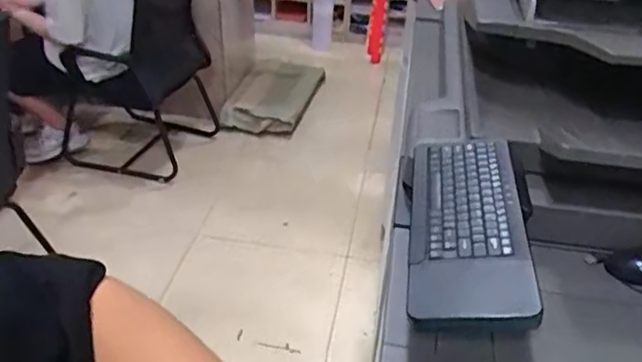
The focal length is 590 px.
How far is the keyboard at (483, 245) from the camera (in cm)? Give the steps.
Opposite edges: (474, 140), (474, 325)
Actual span ≈ 22.0 cm
Span in pixels = 325 − 140 = 185 px
Distance from the camera = focal length × actual span ÷ span in pixels = 590 × 22.0 ÷ 185 = 70.2 cm
